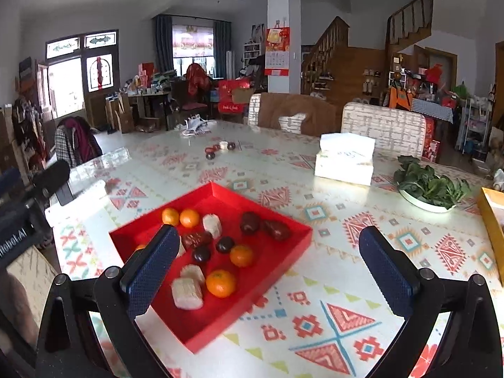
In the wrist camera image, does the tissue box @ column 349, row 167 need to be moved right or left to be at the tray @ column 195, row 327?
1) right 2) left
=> 2
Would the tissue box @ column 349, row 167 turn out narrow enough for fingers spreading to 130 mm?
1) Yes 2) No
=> 1
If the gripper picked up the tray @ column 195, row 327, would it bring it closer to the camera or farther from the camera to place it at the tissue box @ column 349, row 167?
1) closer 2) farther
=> 2
